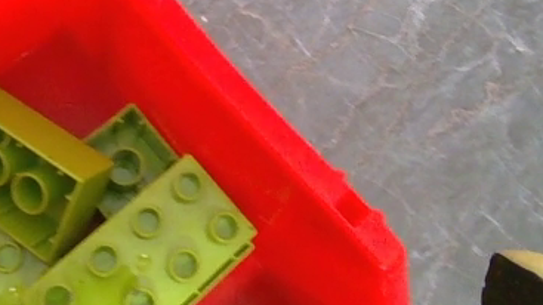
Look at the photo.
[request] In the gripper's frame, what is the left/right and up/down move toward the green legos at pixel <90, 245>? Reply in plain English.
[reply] To line the gripper up with the green legos at pixel <90, 245> in its own frame, it should move 29 millimeters left and 44 millimeters down.
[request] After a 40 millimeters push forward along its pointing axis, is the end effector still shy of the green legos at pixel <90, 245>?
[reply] yes
